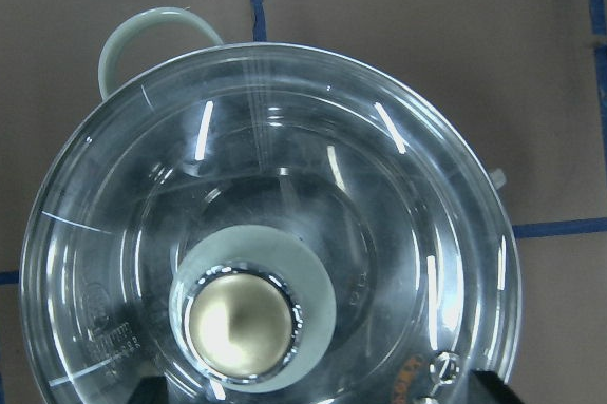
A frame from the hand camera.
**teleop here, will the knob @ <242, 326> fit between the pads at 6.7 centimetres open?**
Yes

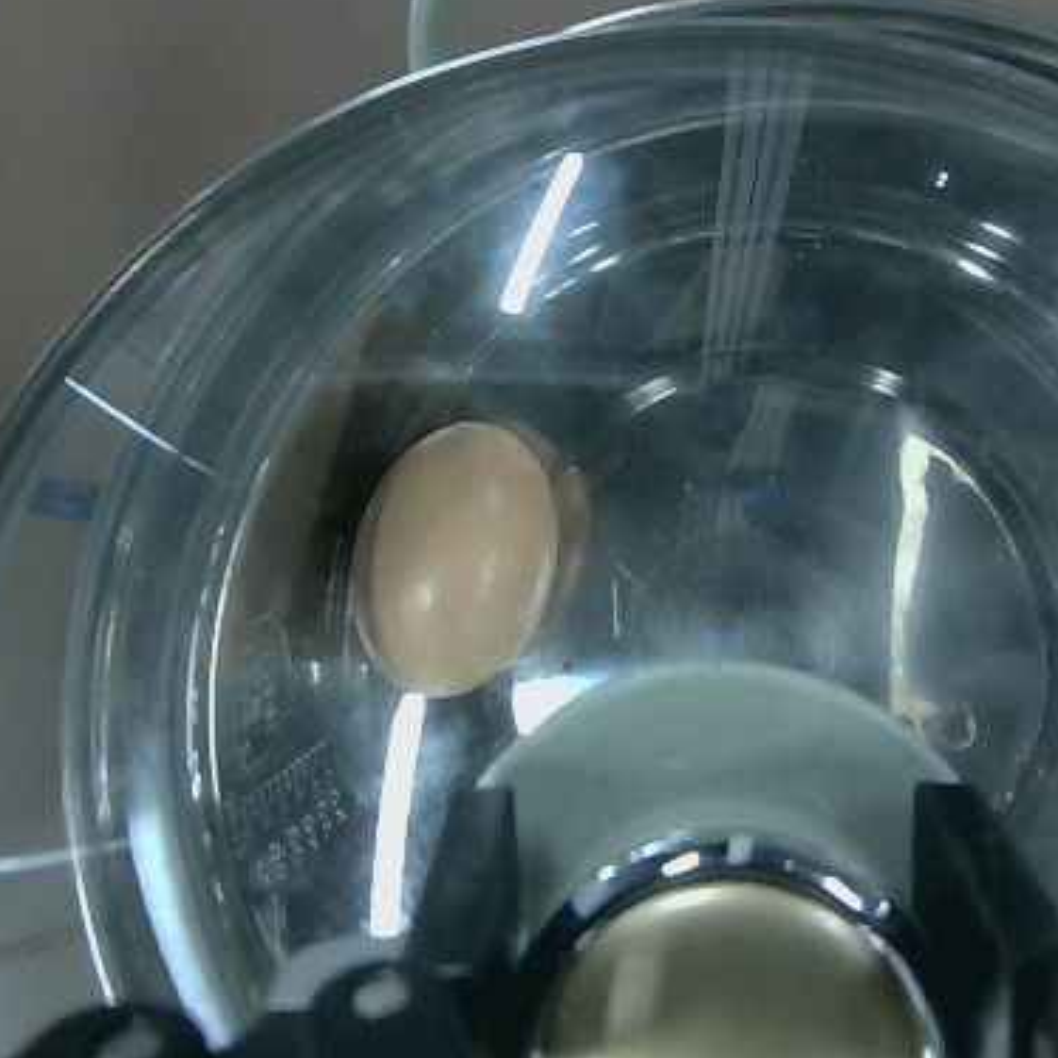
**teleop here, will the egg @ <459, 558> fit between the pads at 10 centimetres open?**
Yes

